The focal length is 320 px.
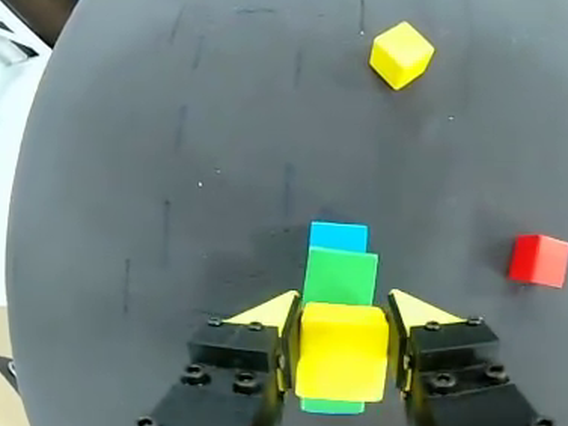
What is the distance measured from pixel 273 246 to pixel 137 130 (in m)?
0.142

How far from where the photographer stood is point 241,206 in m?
0.209

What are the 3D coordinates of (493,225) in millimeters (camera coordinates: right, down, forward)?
(141, 12, 182)

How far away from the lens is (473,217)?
185 mm

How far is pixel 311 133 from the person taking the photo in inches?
8.18

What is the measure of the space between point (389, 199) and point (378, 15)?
0.153 metres

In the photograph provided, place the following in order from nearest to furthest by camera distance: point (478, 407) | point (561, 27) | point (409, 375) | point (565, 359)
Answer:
point (478, 407) → point (409, 375) → point (565, 359) → point (561, 27)

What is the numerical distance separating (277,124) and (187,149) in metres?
0.068

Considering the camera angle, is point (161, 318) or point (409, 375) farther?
point (161, 318)

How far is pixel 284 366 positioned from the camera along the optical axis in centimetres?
8.4

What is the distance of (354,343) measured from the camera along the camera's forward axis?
9.9cm

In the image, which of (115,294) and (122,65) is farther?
(122,65)

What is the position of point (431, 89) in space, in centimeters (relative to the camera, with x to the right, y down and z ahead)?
(10.6, -8.9, 19.9)

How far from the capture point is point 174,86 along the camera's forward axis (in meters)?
0.229

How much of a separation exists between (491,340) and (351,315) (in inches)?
2.04

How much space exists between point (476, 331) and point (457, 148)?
0.160 metres

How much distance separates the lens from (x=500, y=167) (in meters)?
0.185

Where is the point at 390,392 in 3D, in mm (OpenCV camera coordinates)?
(65, 123, 180)

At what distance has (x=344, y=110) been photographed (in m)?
0.206

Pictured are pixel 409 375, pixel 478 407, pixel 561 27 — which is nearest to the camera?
pixel 478 407

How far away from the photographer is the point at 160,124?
22.6 centimetres

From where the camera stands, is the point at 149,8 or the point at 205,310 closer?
the point at 205,310

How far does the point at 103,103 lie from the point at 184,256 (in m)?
0.158
